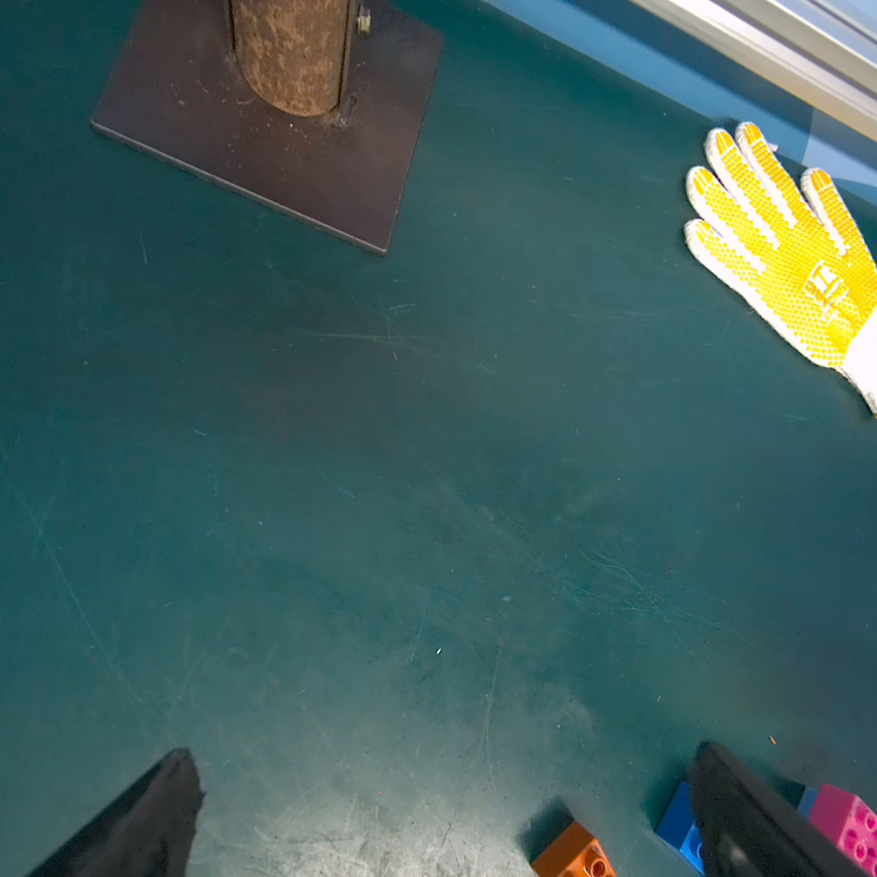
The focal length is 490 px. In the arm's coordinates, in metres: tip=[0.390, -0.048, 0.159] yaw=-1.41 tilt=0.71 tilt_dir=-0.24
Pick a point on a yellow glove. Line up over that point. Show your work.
Yellow glove: pixel (786, 253)
Spot straight below the gripper: (347, 631)
Gap right in the picture ≈ 0.301 m
Gap up in the picture ≈ 0.230 m
Picture right, in the arm's axes = (cos(yaw), sin(yaw)) = (cos(-1.41), sin(-1.41)) = (0.160, -0.987)
Picture up, in the arm's axes = (-sin(yaw), cos(yaw)) = (0.987, 0.160)
Move = gap right * picture right + gap up * picture up = 0.301 * (0.160, -0.987) + 0.230 * (0.987, 0.160) = (0.275, -0.260) m
Goal = tip + move = (0.390, -0.048) + (0.275, -0.260) = (0.665, -0.308) m
Distance to move = sqrt(0.275^2 + (-0.260)^2) = 0.378 m
Lined up before the move (within 0.02 m)? 0.378 >= 0.02, so no
